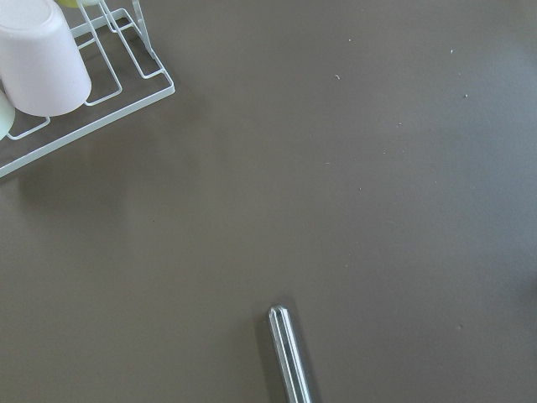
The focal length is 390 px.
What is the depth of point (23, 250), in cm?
40.3
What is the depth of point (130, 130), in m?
0.455
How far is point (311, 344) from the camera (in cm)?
40.8
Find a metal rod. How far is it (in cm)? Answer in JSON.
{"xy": [288, 353], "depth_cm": 39.1}
